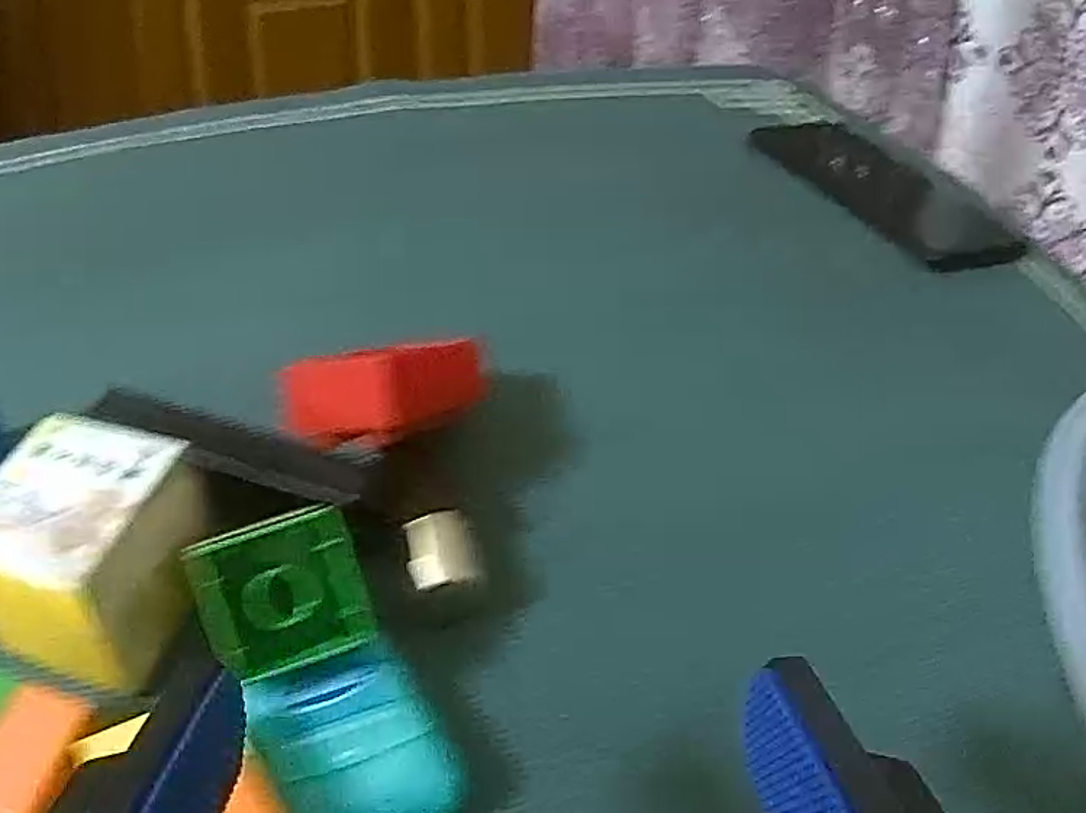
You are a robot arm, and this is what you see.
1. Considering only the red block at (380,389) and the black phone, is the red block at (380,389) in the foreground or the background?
The foreground
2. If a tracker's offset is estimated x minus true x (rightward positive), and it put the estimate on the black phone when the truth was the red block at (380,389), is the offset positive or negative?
Positive
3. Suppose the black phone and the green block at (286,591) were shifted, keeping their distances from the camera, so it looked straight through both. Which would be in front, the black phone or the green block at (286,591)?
The green block
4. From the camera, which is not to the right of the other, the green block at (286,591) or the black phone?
The green block
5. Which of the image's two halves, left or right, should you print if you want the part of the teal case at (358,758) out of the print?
Right
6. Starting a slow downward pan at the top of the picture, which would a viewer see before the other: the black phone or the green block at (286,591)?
The black phone
